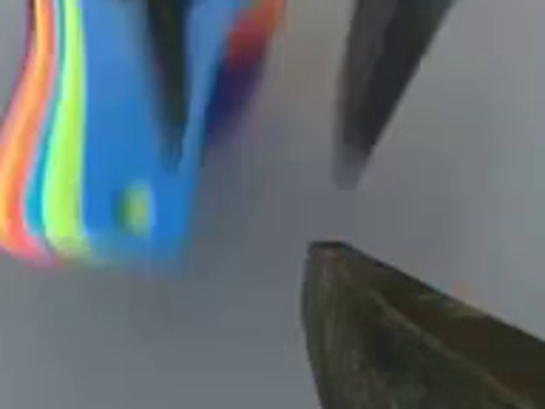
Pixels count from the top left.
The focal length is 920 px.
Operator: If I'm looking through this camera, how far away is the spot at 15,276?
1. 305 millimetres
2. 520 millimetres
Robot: 1
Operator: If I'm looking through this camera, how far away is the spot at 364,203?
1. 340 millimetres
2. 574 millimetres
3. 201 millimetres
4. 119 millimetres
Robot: 1
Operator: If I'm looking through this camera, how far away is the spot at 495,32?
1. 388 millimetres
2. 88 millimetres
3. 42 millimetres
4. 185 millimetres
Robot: 1
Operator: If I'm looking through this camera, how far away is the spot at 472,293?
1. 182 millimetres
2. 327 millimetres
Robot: 2
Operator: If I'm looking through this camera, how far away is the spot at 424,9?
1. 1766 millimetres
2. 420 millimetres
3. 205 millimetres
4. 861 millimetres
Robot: 3
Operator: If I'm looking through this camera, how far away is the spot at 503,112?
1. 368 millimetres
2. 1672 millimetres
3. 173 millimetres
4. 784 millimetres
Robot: 1
